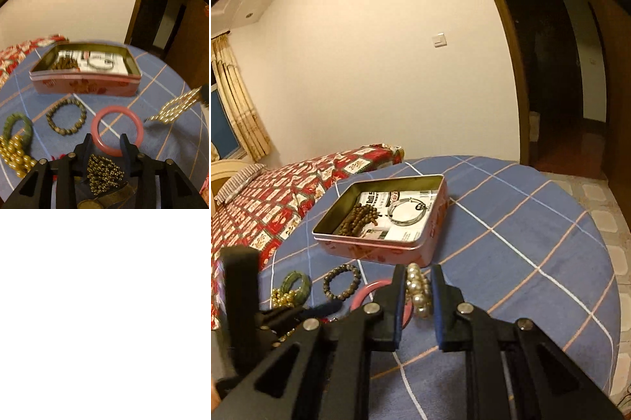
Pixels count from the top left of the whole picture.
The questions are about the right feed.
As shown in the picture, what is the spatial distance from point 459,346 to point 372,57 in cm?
170.3

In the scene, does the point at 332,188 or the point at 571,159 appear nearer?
the point at 332,188

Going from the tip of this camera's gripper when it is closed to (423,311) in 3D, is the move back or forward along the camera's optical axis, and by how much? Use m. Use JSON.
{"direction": "back", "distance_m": 0.026}

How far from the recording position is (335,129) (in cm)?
175.9

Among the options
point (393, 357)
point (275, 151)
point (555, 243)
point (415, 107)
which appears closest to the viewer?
point (393, 357)

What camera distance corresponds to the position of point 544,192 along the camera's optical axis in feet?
0.906

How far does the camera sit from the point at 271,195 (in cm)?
73.1

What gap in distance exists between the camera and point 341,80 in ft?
4.486

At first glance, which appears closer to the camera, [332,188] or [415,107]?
[332,188]

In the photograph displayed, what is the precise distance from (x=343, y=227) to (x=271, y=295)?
186 mm

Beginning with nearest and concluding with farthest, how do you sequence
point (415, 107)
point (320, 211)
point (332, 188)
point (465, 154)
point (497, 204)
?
1. point (497, 204)
2. point (320, 211)
3. point (332, 188)
4. point (415, 107)
5. point (465, 154)

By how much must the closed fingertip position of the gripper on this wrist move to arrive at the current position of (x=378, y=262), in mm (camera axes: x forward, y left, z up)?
(141, 57, -30)

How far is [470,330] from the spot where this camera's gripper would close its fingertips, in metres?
0.068

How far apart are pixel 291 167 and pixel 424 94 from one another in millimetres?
1033

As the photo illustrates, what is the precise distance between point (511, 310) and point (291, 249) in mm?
392

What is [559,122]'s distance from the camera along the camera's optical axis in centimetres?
206.4

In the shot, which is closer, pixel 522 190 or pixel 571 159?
pixel 522 190

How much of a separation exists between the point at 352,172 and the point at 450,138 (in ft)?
3.500

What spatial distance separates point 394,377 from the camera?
0.140m

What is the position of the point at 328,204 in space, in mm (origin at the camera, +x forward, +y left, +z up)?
(428, 216, 15)

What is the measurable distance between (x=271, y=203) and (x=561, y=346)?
0.899 meters

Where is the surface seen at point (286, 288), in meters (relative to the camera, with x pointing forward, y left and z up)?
(0.257, 0.227, -0.129)

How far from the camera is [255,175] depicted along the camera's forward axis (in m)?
1.360

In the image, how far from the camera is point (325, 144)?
1.960 meters

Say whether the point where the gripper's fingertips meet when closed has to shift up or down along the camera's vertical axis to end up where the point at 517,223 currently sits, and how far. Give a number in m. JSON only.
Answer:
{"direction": "up", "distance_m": 0.026}

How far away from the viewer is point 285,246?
34.1 centimetres

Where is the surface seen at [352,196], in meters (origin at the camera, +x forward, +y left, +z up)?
(0.394, 0.142, 0.029)
